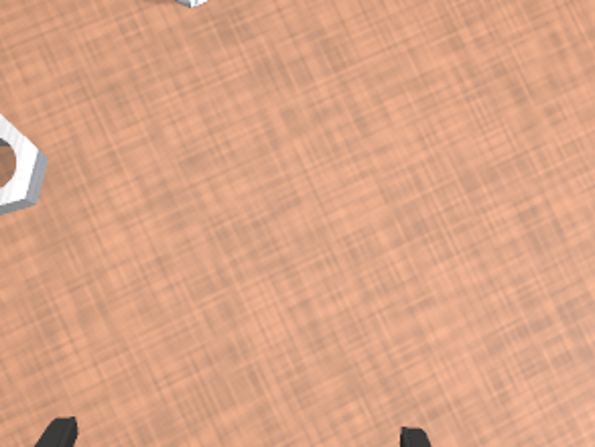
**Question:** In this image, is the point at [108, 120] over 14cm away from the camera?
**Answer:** Yes

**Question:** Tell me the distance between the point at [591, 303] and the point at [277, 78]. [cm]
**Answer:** 12.6cm

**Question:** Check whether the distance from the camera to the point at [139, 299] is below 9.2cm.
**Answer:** No

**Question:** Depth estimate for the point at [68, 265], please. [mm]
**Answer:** 207mm

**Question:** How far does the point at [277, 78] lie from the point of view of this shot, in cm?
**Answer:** 22.3cm

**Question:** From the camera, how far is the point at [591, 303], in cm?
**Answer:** 22.8cm

